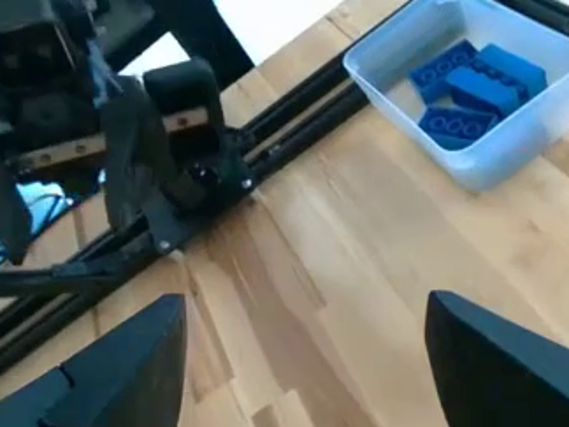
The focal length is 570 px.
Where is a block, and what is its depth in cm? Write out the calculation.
Pixel: (429, 76)
Opposite edges: (417, 90), (476, 53)
Span in pixels = sqrt((476 - 417)^2 + (90 - 53)^2) = 70 px
Real span: about 6.3 cm
Depth = focal length * real span / span in pixels = 570 * 6.3 / 70 = 51.3 cm
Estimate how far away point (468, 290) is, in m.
0.431
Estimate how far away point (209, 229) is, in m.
0.617
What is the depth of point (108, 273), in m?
0.619
